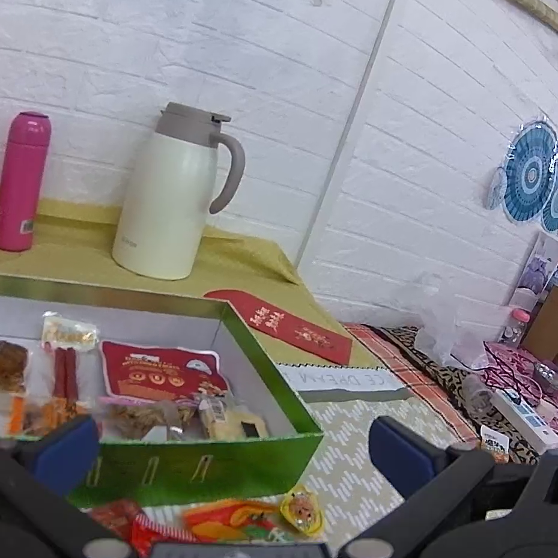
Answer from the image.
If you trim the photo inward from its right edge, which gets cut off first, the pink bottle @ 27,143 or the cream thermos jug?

The cream thermos jug.

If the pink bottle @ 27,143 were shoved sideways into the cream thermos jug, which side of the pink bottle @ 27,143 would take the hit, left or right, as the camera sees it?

Right.

